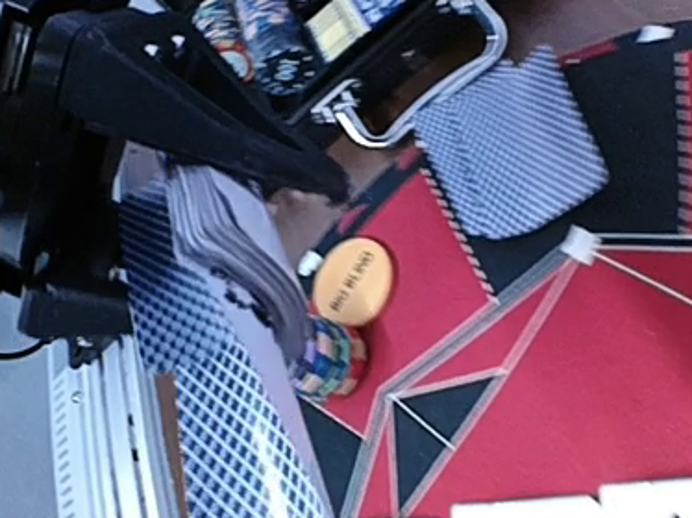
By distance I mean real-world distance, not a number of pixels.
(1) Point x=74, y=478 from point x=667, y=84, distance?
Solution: Approx. 470 mm
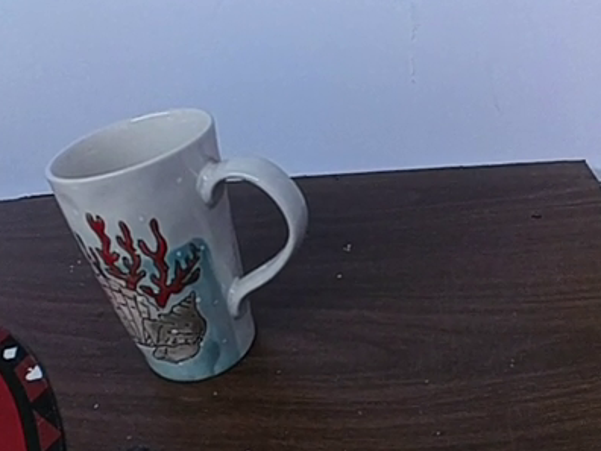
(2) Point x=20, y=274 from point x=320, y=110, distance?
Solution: Approx. 326 mm
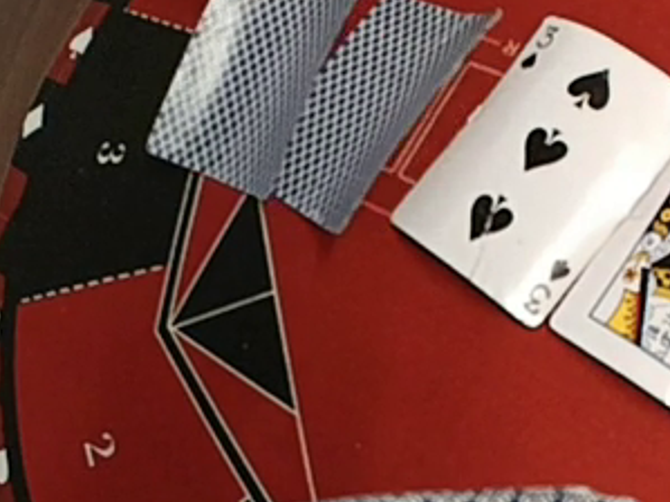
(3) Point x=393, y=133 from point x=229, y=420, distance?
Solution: Approx. 105 mm
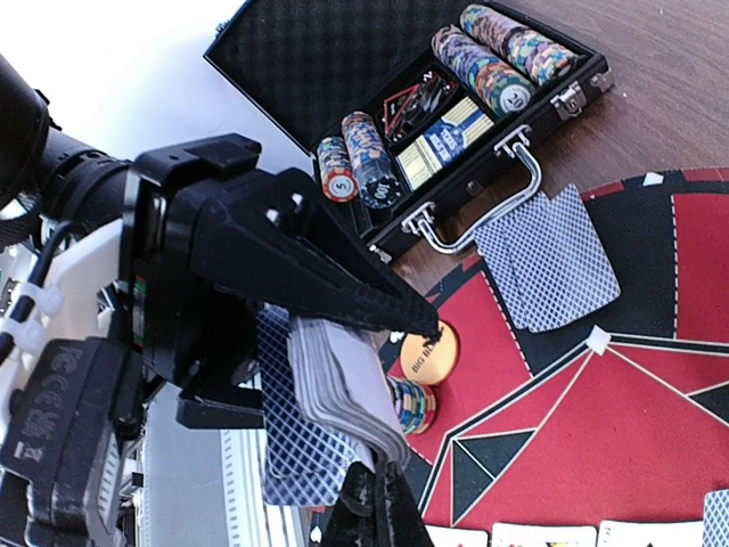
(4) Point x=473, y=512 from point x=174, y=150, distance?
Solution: Approx. 239 mm
